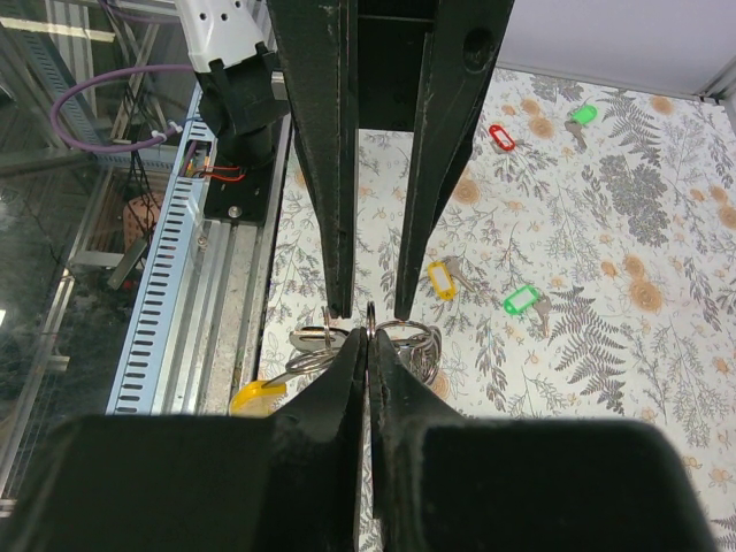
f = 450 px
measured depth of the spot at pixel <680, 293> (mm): 578
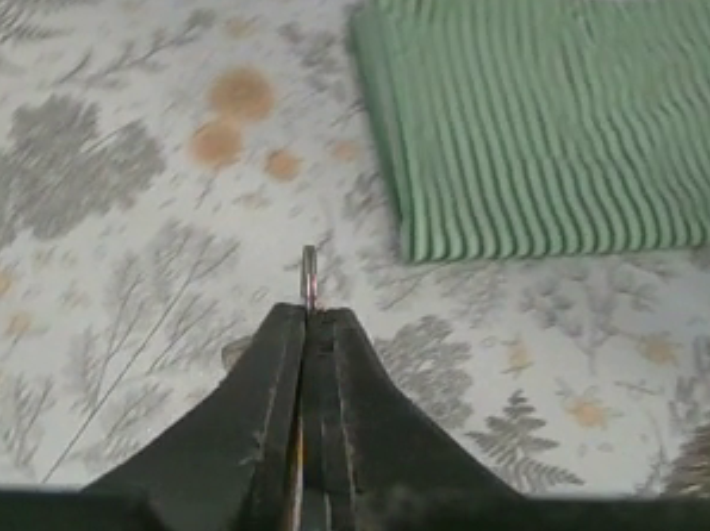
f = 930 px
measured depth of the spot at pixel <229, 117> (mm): 529
